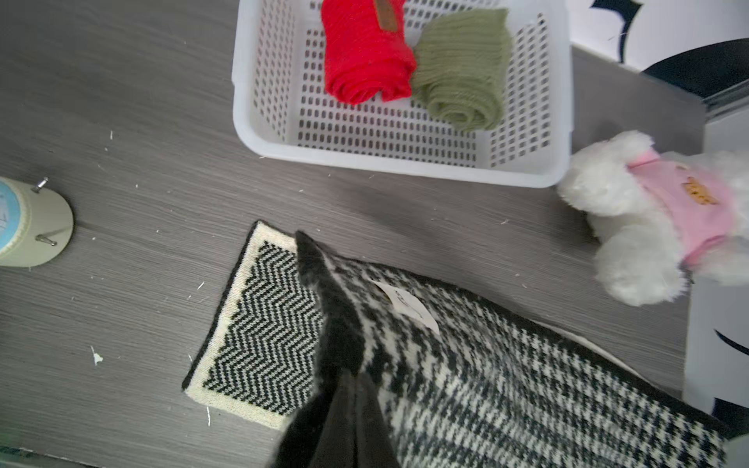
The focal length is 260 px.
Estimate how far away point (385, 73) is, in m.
0.29
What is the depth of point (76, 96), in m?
0.32
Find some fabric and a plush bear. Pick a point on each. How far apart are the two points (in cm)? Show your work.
Fabric: at (370, 62), depth ≈ 28.1 cm
Plush bear: at (667, 205), depth ≈ 30.6 cm
Offset in the image plane ≈ 37.4 cm
Depth offset = 30.6 − 28.1 = 2.5 cm
Straight-line distance = √(offset in the image plane² + depth offset²) = √(37.4² + 2.5²) = 37.5 cm
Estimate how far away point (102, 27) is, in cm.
32.8
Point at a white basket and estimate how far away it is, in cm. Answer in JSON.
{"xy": [292, 124], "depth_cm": 32.7}
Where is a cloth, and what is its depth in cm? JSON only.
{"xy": [575, 423], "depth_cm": 34.6}
